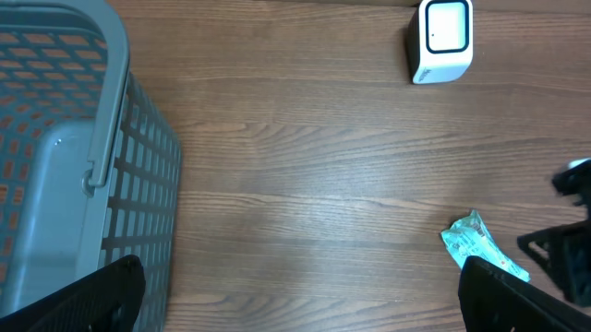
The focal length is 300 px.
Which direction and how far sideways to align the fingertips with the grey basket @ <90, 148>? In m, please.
From here, 0.154 metres to the left.

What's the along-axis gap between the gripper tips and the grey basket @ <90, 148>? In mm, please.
Roughly 134 millimetres.

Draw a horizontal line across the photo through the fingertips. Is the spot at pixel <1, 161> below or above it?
The spot at pixel <1, 161> appears above the fingertips in the photo.

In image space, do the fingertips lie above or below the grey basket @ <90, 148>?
In the shot, the fingertips are below the grey basket @ <90, 148>.

